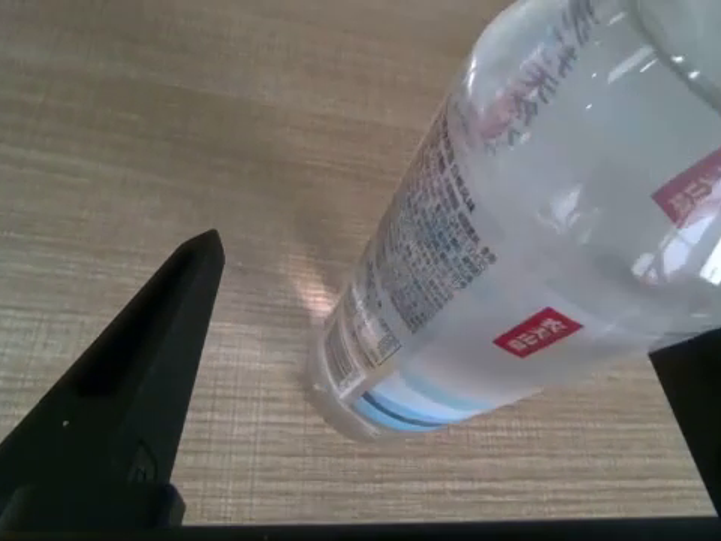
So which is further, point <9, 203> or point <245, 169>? Point <245, 169>
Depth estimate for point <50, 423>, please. 7.1 cm
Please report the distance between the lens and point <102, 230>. 19.9 cm
